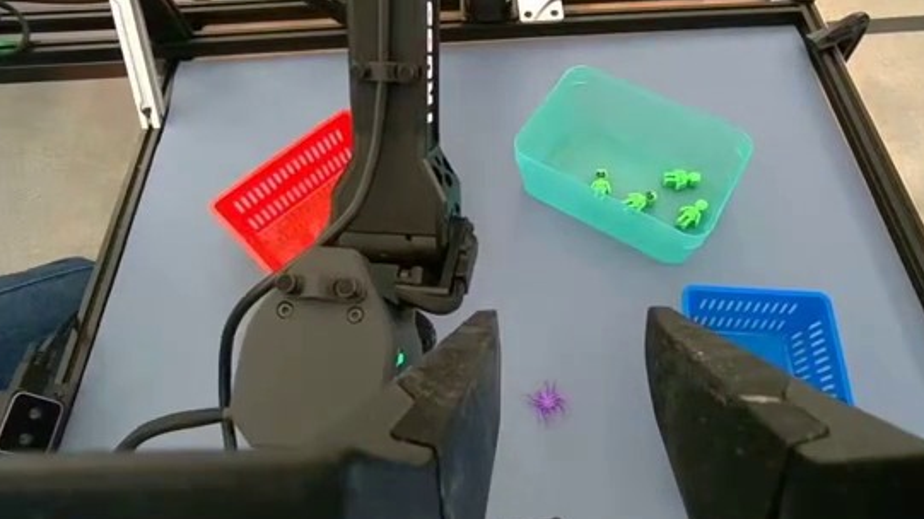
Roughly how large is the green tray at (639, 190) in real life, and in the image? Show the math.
Actual span ~ 19.8 cm
Edge pixels: (534, 112), (725, 207)
Span in pixels = sqrt((725 - 534)**2 + (207 - 112)**2) = 213 px
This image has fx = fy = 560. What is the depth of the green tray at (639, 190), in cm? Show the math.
Depth = focal length * actual span / span in pixels = 560 * 19.8 / 213 = 52.1 cm
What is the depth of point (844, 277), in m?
0.494
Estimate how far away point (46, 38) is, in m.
0.655
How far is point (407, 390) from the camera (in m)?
0.072
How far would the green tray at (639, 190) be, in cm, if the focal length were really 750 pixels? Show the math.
Depth = focal length * actual span / span in pixels = 750 * 19.8 / 213 = 69.7 cm
